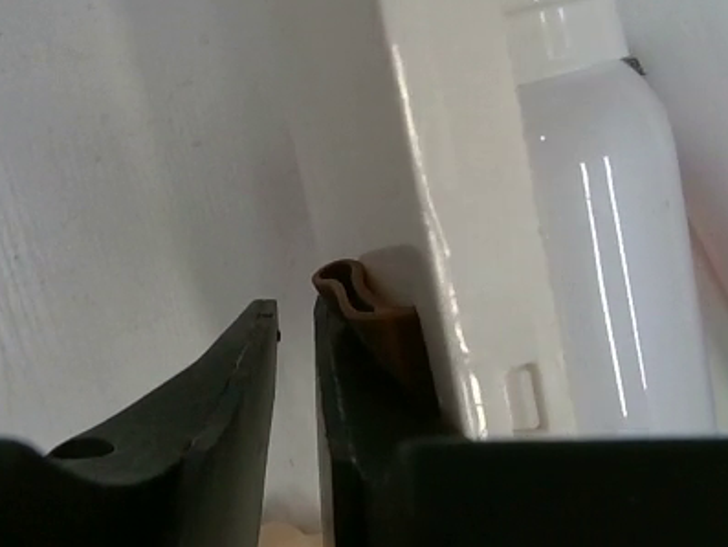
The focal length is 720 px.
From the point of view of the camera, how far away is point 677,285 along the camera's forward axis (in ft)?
0.40

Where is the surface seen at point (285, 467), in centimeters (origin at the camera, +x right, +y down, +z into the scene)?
(-3.5, 8.4, 31.6)

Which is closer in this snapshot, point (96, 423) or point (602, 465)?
point (602, 465)

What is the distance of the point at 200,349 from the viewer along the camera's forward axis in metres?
0.29

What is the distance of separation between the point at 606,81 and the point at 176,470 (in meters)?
0.09

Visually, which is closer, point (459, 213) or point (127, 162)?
point (459, 213)

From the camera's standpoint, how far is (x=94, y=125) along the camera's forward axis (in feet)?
0.88

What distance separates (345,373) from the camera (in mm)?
102

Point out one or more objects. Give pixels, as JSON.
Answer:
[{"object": "red-brown handle", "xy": [373, 307]}]

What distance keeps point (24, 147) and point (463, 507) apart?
0.27 m

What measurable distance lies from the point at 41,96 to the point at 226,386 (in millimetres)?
209

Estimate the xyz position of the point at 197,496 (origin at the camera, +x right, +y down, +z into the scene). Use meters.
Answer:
(-0.016, 0.021, 0.068)

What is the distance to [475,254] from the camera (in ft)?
0.27

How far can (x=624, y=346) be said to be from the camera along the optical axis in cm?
12.1

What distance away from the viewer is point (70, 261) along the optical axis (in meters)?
0.27

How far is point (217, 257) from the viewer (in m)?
0.29

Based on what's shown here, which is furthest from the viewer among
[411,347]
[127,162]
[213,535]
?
[127,162]

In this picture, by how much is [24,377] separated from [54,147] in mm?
90
